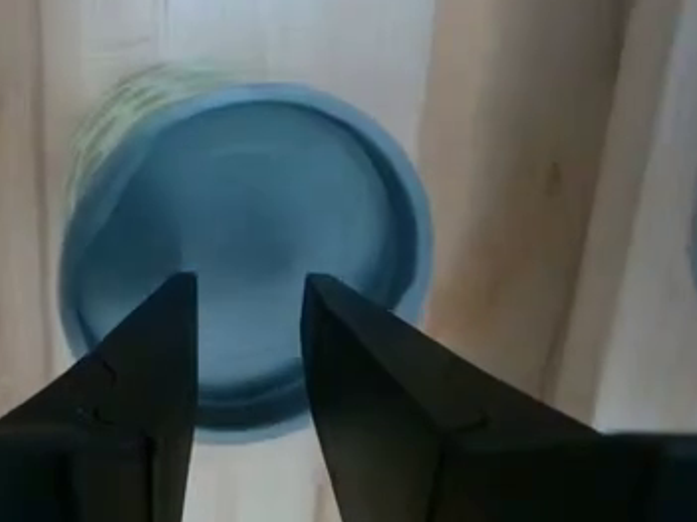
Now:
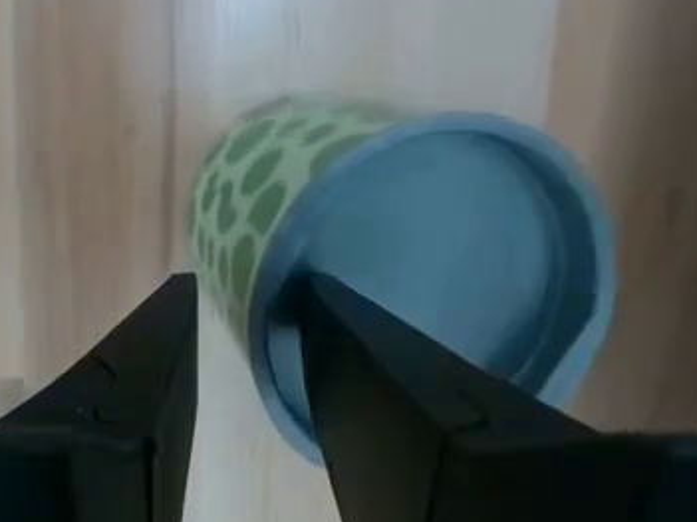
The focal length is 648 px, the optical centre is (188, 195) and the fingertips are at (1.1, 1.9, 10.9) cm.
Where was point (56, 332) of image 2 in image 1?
out of view
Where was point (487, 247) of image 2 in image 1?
[321, 221]
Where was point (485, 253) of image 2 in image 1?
[319, 227]
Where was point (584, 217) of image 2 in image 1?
[406, 192]
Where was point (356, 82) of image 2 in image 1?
[228, 54]
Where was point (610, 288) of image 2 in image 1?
[432, 248]
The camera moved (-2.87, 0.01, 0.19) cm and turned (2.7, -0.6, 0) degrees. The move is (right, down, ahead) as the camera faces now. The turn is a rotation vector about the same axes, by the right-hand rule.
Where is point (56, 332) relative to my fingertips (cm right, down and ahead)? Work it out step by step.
In image 1: out of view, so can't triangulate
Depth by eye ≈ 15.4 cm
Right of the camera = (x − centre x) × depth / focal length = (56 − 188) × 15.4 / 648 = -3.1 cm
Down from the camera = (y − centre y) × depth / focal length = (332 − 195) × 15.4 / 648 = 3.3 cm
Offset = (right, down, depth) − fingertips = (-3.1, 3.3, 15.4) − (1.1, 1.9, 10.9) = (-4.2, 1.4, 4.5) cm
Between the fingers? no
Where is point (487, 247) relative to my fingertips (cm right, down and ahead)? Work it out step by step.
In image 1: (321, 221)
Lens distortion: small
With the camera's turn undone = (321, 221) rotated by (-2.7, 0.6, 0) degrees = (329, 252)
Disparity in x = 329 − 487 = -158 px
Pixels from centre = 329 − 188 = 141 px
Depth = (focal length × move right − pixels from centre × move ahead) / disparity = (648 × (-2.87) − 141 × 0.19) / (-158) = (-1859.76 − 26.79) / (-158) = -1886.55 / (-158) = 11.9 cm
Right of the camera = (x − centre x) × depth / focal length = (487 − 188) × 11.9 / 648 = 5.5 cm
Down from the camera = (y − centre y) × depth / focal length = (247 − 195) × 11.9 / 648 = 1.0 cm
Offset = (right, down, depth) − fingertips = (5.5, 1.0, 11.9) − (1.1, 1.9, 10.9) = (4.4, -0.9, 1.0) cm
Between the fingers? maybe
